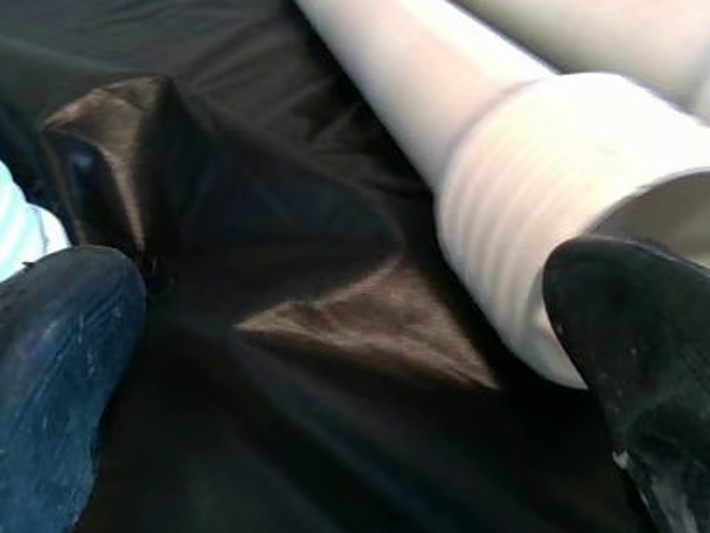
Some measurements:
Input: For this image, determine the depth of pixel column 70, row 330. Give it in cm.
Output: 7.4 cm
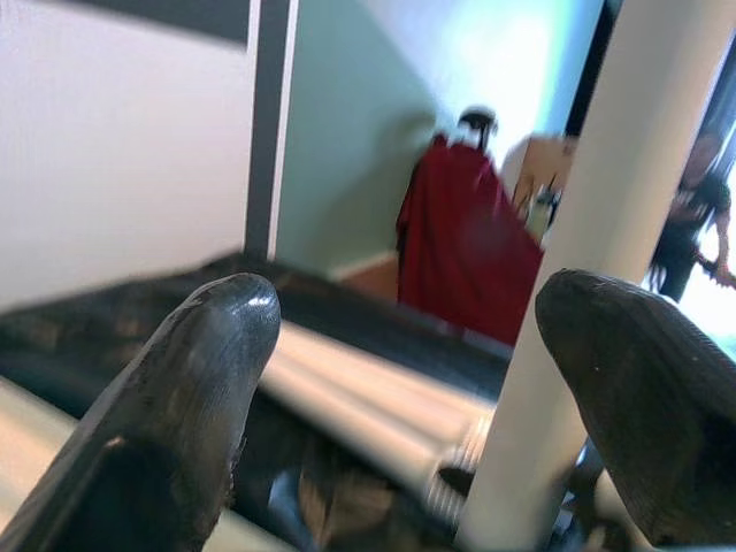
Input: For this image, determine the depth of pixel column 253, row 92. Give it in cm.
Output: 77.2 cm
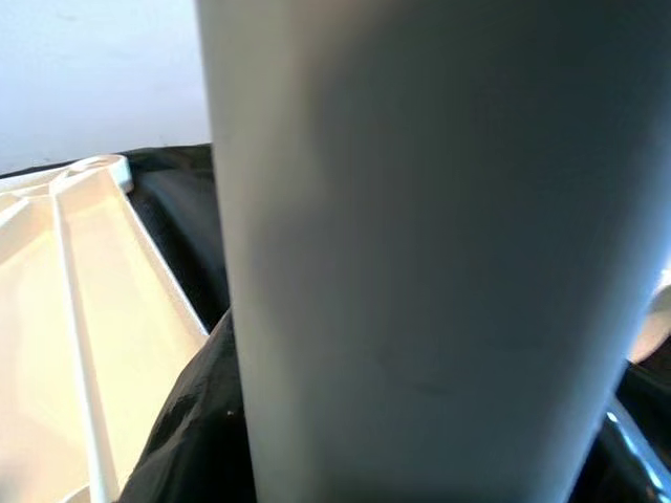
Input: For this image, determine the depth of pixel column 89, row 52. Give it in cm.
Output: 46.8 cm
